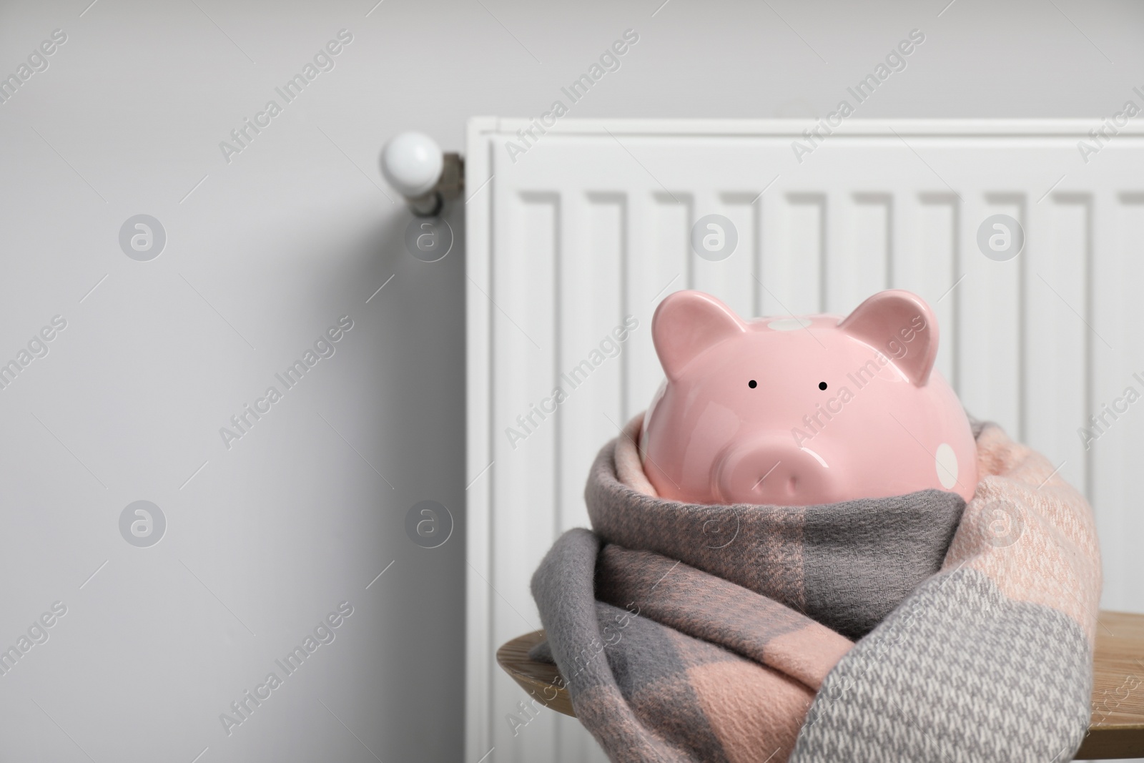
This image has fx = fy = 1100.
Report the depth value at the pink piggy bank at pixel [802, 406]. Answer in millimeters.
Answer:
Approx. 516 millimeters.
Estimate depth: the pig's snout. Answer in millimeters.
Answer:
Approx. 508 millimeters.
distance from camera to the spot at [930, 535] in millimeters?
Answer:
Approx. 512 millimeters.
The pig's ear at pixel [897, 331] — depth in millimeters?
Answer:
Approx. 537 millimeters.
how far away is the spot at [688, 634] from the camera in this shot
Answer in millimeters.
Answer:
Approx. 492 millimeters.
